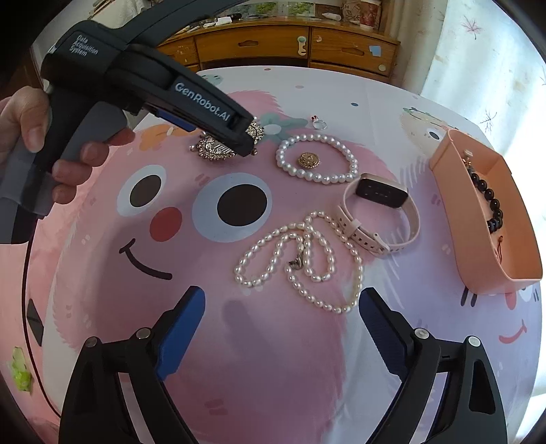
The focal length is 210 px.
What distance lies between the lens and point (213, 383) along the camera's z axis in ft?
0.359

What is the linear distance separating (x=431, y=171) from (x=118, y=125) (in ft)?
0.968

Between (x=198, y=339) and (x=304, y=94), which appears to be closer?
(x=198, y=339)

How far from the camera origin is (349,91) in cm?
26.8

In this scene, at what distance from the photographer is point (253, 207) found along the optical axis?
6.64 inches

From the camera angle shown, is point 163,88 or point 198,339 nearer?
point 163,88

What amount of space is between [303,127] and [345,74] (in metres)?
0.233

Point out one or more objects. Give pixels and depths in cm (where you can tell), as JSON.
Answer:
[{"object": "pink watch", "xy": [381, 191], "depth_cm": 15.6}, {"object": "silver ring", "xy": [319, 124]}, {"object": "black bead bracelet", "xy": [491, 202]}, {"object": "peach tray", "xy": [495, 273]}, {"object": "pearl bracelet", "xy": [297, 171]}, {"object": "looped pearl necklace", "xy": [259, 244]}]

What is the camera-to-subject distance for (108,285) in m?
0.139

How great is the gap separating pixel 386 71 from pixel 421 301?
2.978ft

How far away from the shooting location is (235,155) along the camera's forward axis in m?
0.198

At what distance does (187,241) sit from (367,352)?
0.158m

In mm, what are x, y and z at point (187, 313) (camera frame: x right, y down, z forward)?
(-45, 38, 88)

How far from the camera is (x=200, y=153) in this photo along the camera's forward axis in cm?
19.8

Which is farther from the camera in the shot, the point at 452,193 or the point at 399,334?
the point at 452,193

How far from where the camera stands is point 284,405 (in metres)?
0.103

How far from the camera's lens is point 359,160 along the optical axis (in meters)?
0.192

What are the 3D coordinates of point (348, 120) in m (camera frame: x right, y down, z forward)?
(0.085, -0.142, 0.225)
